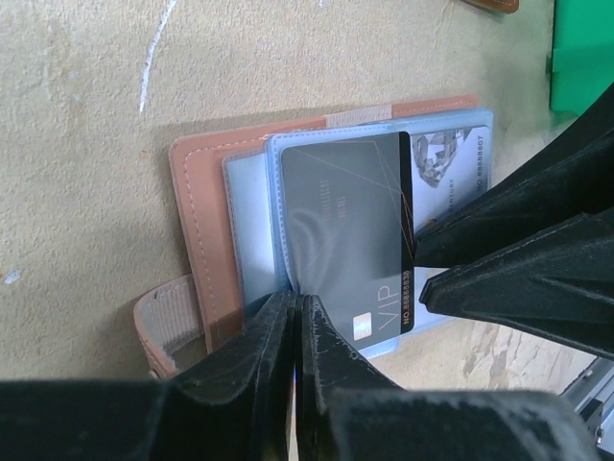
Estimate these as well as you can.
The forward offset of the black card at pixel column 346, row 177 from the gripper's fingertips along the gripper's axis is 3.4 cm.
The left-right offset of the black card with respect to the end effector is 1.8 cm right.
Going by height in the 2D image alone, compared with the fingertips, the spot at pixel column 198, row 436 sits lower.
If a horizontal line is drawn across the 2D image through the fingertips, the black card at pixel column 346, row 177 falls above it.
